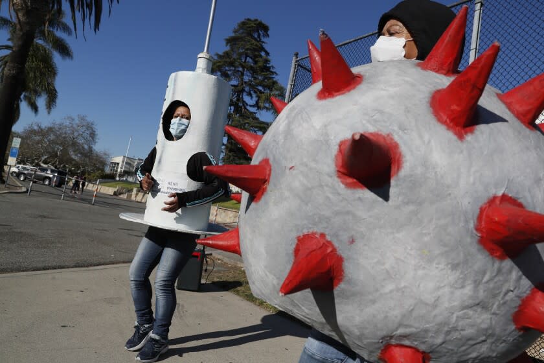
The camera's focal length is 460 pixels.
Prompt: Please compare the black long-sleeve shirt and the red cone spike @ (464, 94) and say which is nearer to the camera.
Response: the red cone spike

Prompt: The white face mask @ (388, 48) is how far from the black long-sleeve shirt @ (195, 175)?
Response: 1.38 meters

